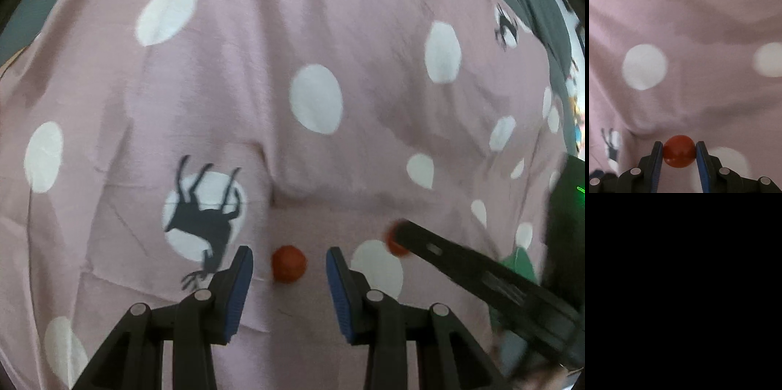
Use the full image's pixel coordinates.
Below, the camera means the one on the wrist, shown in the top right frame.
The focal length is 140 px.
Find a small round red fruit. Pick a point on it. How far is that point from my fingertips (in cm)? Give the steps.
Where the fingertips would meet: pixel (680, 147), depth ≈ 12.9 cm
Small round red fruit: pixel (678, 154), depth ≈ 11.1 cm
Ahead = object depth − fingertip depth = 11.1 − 12.9 = -1.8 cm
Right of the fingertips ≈ -0.2 cm
Down from the fingertips ≈ 0.1 cm
Total distance = √(ahead² + right² + down²) = √((-1.8)² + (-0.2)² + 0.1²) = 1.8 cm
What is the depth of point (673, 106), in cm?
17.9
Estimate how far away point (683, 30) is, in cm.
16.9
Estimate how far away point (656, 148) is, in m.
0.105
